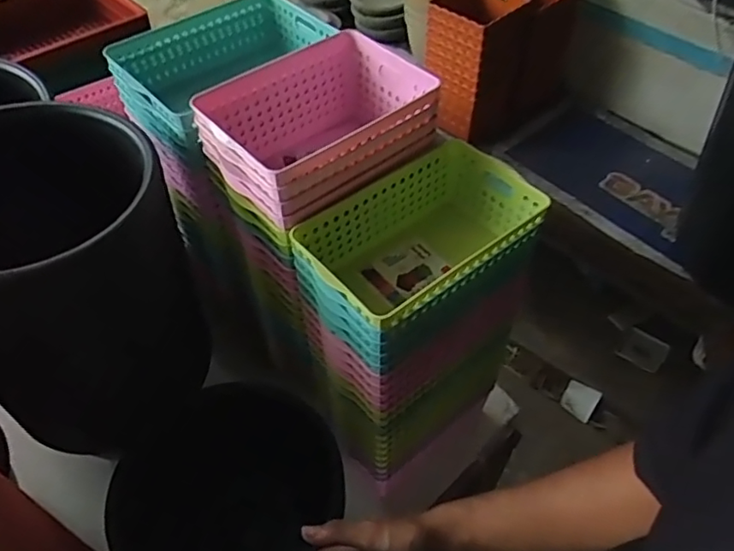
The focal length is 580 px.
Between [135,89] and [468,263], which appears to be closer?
[468,263]

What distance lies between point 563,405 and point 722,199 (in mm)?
679

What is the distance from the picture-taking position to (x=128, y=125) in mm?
719

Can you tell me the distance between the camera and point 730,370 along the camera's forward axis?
1390mm

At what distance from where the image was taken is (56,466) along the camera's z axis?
3.104ft

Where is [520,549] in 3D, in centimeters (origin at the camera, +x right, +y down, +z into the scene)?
(12.9, 23.0, 48.5)

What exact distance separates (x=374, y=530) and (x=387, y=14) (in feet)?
5.485

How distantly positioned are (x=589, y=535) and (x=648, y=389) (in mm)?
1214

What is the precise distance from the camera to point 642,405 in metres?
1.534

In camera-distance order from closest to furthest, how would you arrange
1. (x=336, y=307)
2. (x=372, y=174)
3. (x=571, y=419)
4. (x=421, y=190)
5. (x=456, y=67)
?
(x=336, y=307) → (x=372, y=174) → (x=421, y=190) → (x=456, y=67) → (x=571, y=419)

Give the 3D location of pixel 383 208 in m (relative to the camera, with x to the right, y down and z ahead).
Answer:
(0.021, -0.086, 0.739)

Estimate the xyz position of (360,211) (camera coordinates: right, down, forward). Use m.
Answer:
(-0.008, -0.079, 0.715)

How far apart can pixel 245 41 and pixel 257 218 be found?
394 mm

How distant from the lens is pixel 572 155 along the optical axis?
1.497 meters

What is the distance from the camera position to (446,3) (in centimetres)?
135.7

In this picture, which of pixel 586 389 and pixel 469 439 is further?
pixel 586 389

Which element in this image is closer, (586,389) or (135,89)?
(135,89)

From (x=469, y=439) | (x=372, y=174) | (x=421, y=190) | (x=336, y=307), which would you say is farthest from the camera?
(x=469, y=439)

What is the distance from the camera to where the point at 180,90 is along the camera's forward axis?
0.902 meters

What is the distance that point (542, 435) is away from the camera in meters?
1.546

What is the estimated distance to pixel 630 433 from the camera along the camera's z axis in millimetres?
1535

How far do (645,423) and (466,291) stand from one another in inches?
44.23

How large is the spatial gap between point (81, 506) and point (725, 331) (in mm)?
1346
